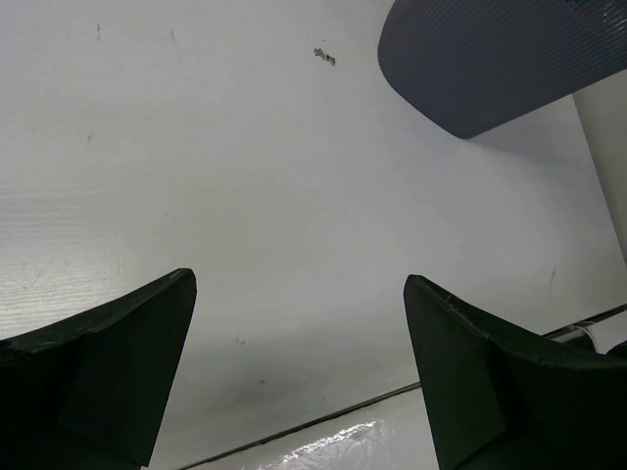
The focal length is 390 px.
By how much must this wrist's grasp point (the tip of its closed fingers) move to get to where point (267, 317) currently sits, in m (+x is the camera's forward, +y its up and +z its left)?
(0.198, -0.055, 0.035)

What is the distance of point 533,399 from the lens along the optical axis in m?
0.06

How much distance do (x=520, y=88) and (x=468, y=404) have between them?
1.446 ft

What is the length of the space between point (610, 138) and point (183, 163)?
0.76 metres

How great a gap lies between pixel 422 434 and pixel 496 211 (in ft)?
1.02

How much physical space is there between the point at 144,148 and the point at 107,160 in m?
0.03

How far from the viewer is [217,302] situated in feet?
1.08

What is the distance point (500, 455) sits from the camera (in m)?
0.08

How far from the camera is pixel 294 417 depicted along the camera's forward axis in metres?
0.34

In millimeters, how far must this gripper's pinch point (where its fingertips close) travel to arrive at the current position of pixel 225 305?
201

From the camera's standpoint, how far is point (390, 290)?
41.8 cm

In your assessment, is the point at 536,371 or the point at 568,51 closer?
the point at 536,371

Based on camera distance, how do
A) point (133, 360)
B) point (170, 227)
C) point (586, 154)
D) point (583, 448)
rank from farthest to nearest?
point (586, 154) > point (170, 227) > point (133, 360) > point (583, 448)

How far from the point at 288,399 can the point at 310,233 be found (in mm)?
157

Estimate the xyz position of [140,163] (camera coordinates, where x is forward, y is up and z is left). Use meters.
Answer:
(0.328, 0.065, 0.148)

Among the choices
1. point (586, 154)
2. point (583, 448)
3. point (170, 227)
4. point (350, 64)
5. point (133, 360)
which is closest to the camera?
point (583, 448)

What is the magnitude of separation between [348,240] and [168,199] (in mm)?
183

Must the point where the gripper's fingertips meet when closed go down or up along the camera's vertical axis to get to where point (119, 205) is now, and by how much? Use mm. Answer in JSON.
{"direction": "up", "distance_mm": 44}

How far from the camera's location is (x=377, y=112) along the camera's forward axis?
1.547ft

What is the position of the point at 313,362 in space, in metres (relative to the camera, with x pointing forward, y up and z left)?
(0.358, -0.116, 0.001)

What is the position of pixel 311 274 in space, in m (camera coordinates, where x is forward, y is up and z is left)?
(0.378, -0.035, 0.002)

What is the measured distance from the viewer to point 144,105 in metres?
0.34

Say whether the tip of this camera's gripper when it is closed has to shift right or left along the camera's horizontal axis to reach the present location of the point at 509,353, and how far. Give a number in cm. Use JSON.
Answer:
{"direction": "right", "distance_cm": 4.3}

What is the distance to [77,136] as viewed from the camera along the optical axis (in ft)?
1.01

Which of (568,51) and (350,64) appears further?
(350,64)

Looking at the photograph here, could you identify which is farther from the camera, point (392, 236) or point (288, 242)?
point (392, 236)

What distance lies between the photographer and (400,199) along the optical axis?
0.46 metres
